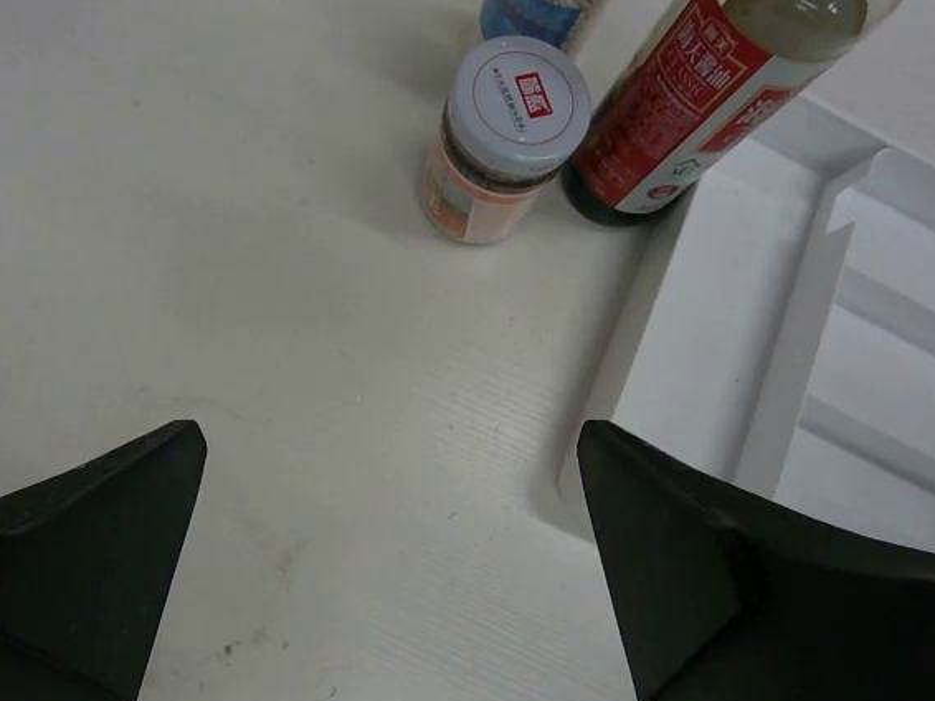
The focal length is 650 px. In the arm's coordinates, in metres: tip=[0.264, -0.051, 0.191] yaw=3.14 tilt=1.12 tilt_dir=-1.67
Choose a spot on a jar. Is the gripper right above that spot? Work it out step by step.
Jar: pixel (514, 124)
Where the gripper would land: (333, 479)
Gap right in the image ≈ 0.066 m
Gap up in the image ≈ 0.142 m
Image right, in the arm's axes = (cos(yaw), sin(yaw)) = (cos(3.14), sin(3.14)) = (-1.000, 0.002)
Image up, in the arm's axes = (-sin(yaw), cos(yaw)) = (-0.002, -1.000)
Move = gap right × image right + gap up × image up = 0.066 × (-1.000, 0.002) + 0.142 × (-0.002, -1.000) = (-0.066, -0.142) m
Target = tip + move = (0.264, -0.051) + (-0.066, -0.142) = (0.198, -0.193) m
Length of the move = √((-0.066)² + (-0.142)²) = 0.157 m
Lined up (within 0.02 m)? 0.157 ≥ 0.02, so no
